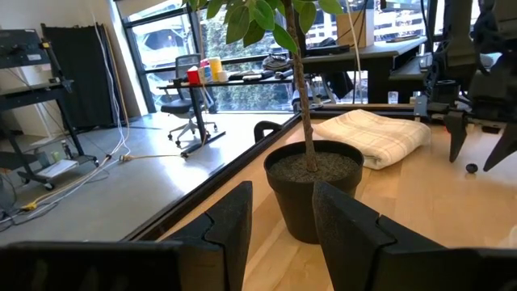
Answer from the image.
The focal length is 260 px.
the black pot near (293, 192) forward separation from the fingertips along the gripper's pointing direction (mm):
155
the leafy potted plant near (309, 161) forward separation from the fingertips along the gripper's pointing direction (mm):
206
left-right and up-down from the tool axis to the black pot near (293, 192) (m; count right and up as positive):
[0.025, -0.088]
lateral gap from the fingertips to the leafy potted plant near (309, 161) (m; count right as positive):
0.050
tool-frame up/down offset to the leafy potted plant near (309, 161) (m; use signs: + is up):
-0.072
